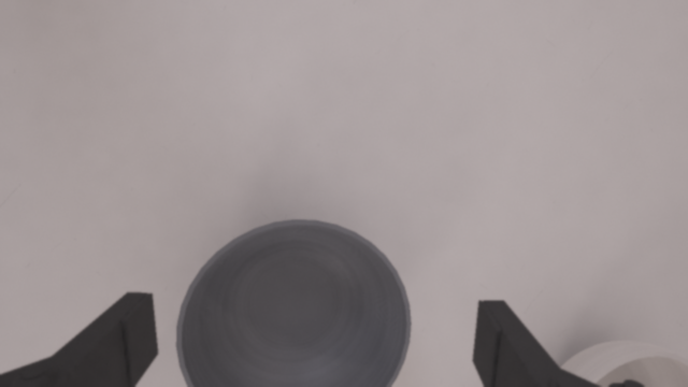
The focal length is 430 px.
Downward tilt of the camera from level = 77°
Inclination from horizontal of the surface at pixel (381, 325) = 60°
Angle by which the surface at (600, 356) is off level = 81°
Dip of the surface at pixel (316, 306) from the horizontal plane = 0°
